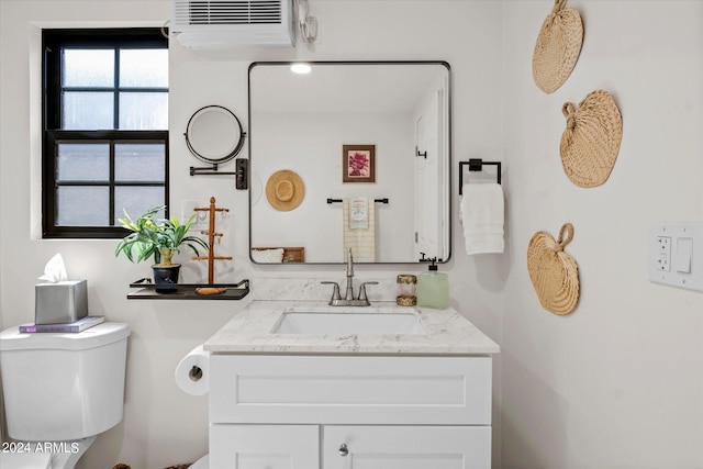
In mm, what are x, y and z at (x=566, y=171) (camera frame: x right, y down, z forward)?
(625, -182, 1293)

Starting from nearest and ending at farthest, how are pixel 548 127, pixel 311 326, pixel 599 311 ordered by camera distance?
pixel 599 311
pixel 548 127
pixel 311 326

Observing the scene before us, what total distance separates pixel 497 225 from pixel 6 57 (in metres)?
2.15

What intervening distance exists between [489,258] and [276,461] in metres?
1.15

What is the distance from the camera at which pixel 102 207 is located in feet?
6.63

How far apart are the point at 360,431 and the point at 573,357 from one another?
0.64 meters

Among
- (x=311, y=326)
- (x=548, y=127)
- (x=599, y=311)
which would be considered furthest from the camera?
(x=311, y=326)

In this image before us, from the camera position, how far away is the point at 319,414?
1.25 metres

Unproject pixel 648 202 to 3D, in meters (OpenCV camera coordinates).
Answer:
(0.64, -0.07, 0.95)

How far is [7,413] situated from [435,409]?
1.62 meters

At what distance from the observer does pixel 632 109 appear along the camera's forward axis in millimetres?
1010

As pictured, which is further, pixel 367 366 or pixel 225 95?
pixel 225 95

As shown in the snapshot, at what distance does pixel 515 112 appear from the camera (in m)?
1.72

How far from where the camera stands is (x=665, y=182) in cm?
90

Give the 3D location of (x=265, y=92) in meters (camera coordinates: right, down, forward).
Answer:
(-0.36, -0.60, 1.86)

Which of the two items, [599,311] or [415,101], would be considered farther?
[415,101]

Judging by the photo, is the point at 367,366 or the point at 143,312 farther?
the point at 143,312

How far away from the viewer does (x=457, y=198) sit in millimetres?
1869

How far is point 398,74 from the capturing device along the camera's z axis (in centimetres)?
185

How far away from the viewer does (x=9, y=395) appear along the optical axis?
1.68 meters

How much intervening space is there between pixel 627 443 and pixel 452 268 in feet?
3.09

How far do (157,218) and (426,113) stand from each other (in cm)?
128

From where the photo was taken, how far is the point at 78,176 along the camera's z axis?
2008mm
